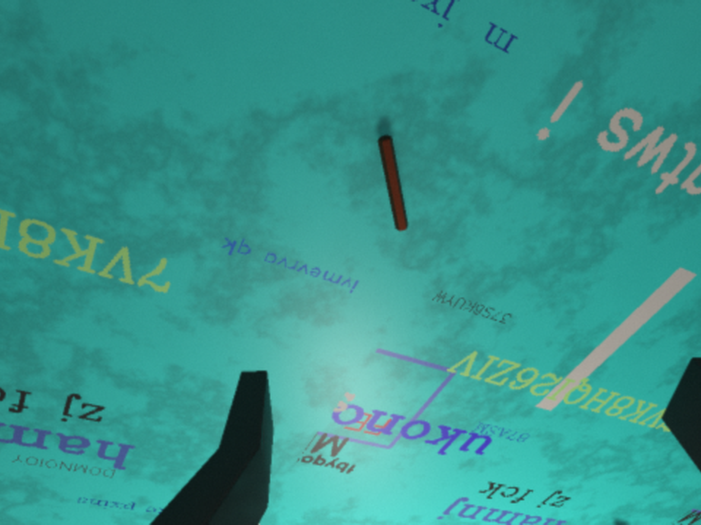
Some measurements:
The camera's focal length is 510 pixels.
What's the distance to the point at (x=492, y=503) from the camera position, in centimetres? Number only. 40.1
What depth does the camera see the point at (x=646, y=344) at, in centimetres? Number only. 30.9
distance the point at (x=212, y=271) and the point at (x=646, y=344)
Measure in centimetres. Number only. 25.3
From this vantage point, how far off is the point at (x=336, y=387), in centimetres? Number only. 29.6
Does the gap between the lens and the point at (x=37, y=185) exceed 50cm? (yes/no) no
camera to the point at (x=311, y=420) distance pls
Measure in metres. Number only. 0.311
